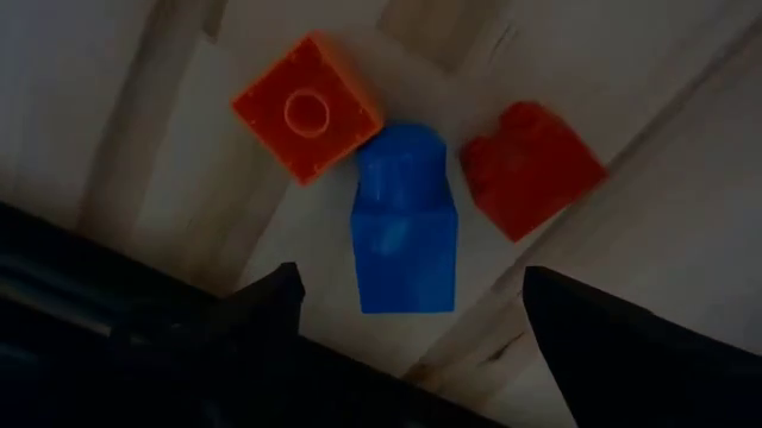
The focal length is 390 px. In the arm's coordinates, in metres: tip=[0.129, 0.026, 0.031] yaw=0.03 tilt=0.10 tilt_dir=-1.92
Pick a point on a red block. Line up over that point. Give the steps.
Red block: pixel (532, 168)
Spot straight below the gripper: (418, 272)
Offset right in the picture ≈ 0.031 m
Offset up in the picture ≈ 0.031 m
Picture right, in the arm's axes = (cos(yaw), sin(yaw)) = (cos(0.03), sin(0.03)) = (1.000, 0.030)
Picture up, in the arm's axes = (-sin(yaw), cos(yaw)) = (-0.030, 1.000)
Move = offset right × picture right + offset up × picture up = 0.031 × (1.000, 0.030) + 0.031 × (-0.030, 1.000) = (0.030, 0.032) m
Goal = tip + move = (0.129, 0.026) + (0.030, 0.032) = (0.159, 0.058) m
Distance to move = √(0.030² + 0.032²) = 0.044 m
Lined up already (within 0.02 m)? 0.044 ≥ 0.02, so no
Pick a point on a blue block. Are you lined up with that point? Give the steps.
Blue block: pixel (403, 212)
Spot straight below the gripper: (418, 272)
Offset right in the picture ≈ -0.005 m
Offset up in the picture ≈ 0.019 m
Picture right, in the arm's axes = (cos(yaw), sin(yaw)) = (cos(0.03), sin(0.03)) = (1.000, 0.030)
Picture up, in the arm's axes = (-sin(yaw), cos(yaw)) = (-0.030, 1.000)
Move = offset right × picture right + offset up × picture up = -0.005 × (1.000, 0.030) + 0.019 × (-0.030, 1.000) = (-0.006, 0.019) m
Goal = tip + move = (0.129, 0.026) + (-0.006, 0.019) = (0.123, 0.045) m
Distance to move = √((-0.006)² + 0.019²) = 0.01992 m
Lined up (within 0.02 m)? 0.01992 < 0.02, so yes
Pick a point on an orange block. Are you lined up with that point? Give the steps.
Orange block: pixel (307, 108)
Spot straight below the gripper: (418, 272)
Offset right in the picture ≈ -0.033 m
Offset up in the picture ≈ 0.046 m
Picture right, in the arm's axes = (cos(yaw), sin(yaw)) = (cos(0.03), sin(0.03)) = (1.000, 0.030)
Picture up, in the arm's axes = (-sin(yaw), cos(yaw)) = (-0.030, 1.000)
Move = offset right × picture right + offset up × picture up = -0.033 × (1.000, 0.030) + 0.046 × (-0.030, 1.000) = (-0.034, 0.045) m
Goal = tip + move = (0.129, 0.026) + (-0.034, 0.045) = (0.095, 0.071) m
Distance to move = √((-0.034)² + 0.045²) = 0.056 m
Lined up (within 0.02 m)? 0.056 ≥ 0.02, so no
